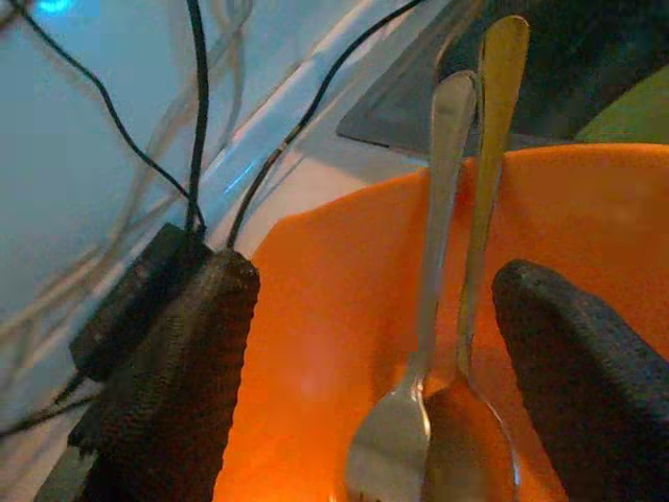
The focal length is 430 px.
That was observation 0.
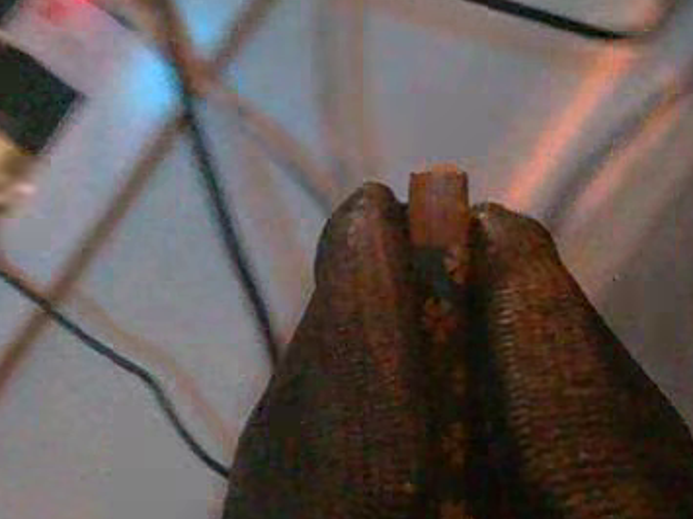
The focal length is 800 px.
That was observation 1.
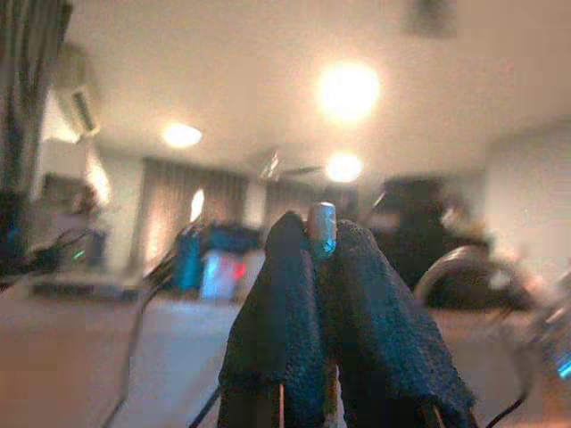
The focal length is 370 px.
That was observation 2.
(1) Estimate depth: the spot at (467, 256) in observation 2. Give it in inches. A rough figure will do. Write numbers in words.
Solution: eighteen inches
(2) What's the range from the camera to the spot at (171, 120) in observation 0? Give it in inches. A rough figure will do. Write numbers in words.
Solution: thirteen inches
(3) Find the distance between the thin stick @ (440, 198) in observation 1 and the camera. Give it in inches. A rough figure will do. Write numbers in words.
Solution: four inches
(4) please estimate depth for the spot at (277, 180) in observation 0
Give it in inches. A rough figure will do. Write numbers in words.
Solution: fourteen inches
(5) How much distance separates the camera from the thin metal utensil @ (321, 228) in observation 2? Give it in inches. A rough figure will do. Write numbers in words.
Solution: three inches
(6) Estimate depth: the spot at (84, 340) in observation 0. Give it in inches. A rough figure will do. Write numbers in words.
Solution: thirteen inches
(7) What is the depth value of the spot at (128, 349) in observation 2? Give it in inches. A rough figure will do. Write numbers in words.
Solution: sixteen inches
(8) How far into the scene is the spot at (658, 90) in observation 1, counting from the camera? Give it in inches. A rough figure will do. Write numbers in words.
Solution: fifteen inches
